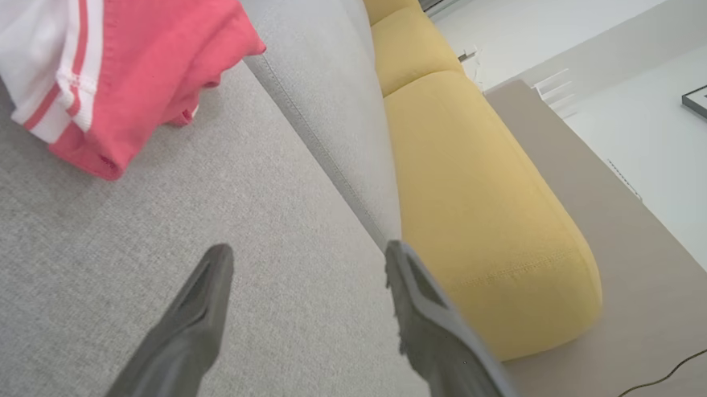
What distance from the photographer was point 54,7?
0.138 meters

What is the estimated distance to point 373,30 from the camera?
8.494 ft

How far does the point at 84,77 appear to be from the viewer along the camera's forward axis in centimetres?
14.6

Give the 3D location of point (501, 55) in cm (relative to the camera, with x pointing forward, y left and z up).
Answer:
(220.0, -76.8, 75.1)

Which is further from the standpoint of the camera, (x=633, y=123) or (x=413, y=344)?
(x=633, y=123)

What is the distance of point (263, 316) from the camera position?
247mm

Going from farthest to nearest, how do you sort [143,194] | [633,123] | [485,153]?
1. [633,123]
2. [485,153]
3. [143,194]

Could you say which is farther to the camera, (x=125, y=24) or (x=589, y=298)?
(x=589, y=298)

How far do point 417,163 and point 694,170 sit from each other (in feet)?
3.253

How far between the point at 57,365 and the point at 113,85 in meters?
0.115

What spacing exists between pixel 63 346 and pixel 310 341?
0.566 ft

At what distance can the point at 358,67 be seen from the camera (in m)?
1.160

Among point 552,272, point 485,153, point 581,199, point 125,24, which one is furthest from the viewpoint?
point 581,199

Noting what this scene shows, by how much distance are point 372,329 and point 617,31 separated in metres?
2.038

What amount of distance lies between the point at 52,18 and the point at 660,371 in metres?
1.060

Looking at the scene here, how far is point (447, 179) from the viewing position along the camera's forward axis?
107.5 cm

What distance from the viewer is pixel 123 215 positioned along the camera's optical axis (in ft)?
0.599

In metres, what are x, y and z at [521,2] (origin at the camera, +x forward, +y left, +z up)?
(2.582, -1.020, 1.203)

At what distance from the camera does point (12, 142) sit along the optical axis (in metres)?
0.148

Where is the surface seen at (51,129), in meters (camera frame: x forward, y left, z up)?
(0.147, 0.123, 0.029)

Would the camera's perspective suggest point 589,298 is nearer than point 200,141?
No

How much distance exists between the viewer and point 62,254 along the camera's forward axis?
0.150 m

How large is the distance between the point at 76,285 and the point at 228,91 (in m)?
0.233
